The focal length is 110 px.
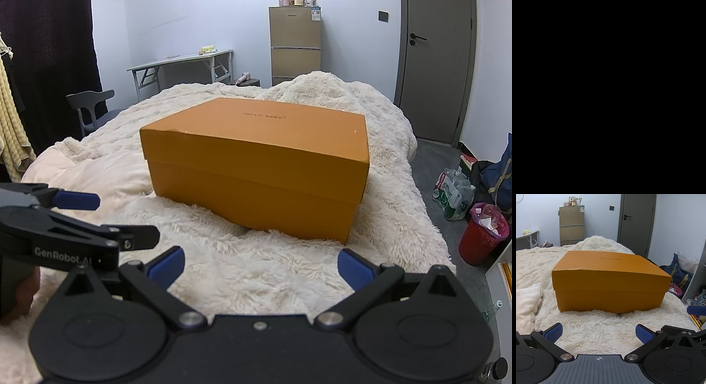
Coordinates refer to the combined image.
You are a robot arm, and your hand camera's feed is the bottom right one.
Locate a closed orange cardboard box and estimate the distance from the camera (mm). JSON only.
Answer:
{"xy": [609, 281], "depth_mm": 234}

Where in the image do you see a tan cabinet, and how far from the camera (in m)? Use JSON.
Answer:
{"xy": [571, 225], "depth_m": 1.411}

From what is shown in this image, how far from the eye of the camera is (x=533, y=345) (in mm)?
71

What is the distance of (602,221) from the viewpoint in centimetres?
183.3

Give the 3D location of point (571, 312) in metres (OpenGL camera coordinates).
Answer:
(-0.093, -0.055, -0.247)

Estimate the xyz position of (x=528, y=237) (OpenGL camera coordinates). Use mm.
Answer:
(-1283, 882, -1282)

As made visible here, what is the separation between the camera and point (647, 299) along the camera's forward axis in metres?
0.283

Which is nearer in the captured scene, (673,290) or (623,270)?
(623,270)

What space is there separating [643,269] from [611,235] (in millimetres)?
2047

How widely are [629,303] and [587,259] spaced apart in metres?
0.156

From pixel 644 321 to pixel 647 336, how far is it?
0.151 m

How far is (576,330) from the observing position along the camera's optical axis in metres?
0.189

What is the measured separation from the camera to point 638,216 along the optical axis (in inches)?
74.00

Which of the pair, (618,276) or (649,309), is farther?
(649,309)

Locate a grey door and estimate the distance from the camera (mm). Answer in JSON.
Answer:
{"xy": [637, 222], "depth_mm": 1951}

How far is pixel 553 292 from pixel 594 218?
195.0 cm

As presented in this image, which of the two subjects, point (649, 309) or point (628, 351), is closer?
point (628, 351)

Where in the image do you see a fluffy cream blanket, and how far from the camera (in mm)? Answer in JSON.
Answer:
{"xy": [597, 329], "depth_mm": 200}

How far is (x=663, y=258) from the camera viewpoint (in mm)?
1959

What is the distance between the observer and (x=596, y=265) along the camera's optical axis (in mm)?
245

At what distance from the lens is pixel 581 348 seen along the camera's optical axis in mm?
150
